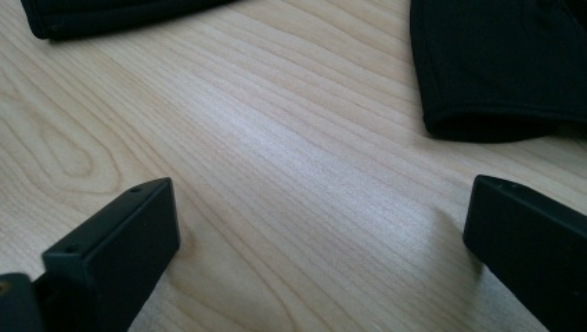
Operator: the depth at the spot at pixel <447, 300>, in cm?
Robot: 9.0 cm
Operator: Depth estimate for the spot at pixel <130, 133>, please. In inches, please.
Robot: 4.6 in
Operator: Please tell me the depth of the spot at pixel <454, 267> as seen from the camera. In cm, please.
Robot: 9.4 cm
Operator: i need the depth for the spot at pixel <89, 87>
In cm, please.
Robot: 12.7 cm
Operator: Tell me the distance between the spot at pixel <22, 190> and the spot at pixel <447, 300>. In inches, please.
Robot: 5.8 in
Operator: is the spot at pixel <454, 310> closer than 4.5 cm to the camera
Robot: nope
